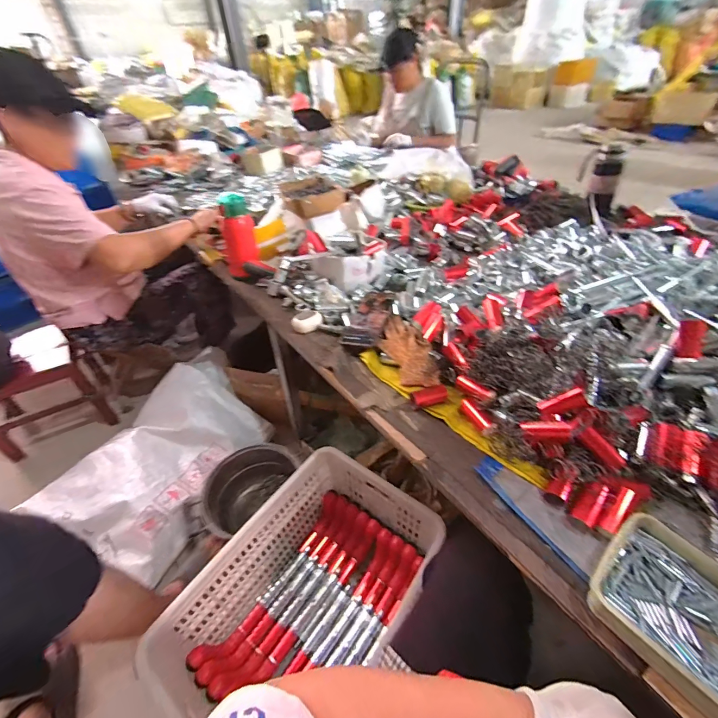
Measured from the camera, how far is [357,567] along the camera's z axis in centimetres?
92.8

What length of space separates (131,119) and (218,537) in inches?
68.89

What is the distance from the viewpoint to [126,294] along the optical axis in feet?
3.870

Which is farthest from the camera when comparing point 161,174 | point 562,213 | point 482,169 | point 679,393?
point 161,174

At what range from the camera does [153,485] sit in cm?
103.3

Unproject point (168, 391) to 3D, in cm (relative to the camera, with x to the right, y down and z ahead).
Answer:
(-62.9, 10.7, 118.3)

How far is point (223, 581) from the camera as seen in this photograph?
2.472 ft

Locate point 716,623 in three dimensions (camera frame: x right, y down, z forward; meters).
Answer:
(0.376, 0.279, 0.377)

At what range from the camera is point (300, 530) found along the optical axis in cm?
95.8

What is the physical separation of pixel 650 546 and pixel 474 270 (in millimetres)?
637

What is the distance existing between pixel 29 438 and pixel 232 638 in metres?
1.118

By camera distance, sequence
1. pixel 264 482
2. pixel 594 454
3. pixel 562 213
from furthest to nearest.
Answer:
pixel 264 482
pixel 562 213
pixel 594 454

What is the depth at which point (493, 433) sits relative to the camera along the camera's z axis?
54.8 cm

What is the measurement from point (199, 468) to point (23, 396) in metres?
0.998

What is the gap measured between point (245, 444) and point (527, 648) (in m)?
0.891

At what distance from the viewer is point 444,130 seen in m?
1.825

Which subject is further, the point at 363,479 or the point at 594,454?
the point at 363,479

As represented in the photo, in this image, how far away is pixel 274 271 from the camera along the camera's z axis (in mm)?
914

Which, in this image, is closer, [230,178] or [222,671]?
[222,671]

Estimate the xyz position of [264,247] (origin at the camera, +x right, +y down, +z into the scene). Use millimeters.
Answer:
(-279, -328, 1053)

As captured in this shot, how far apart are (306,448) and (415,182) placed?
38.25 inches

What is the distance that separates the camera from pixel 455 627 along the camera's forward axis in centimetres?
66.3

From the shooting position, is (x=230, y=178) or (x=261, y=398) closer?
(x=261, y=398)
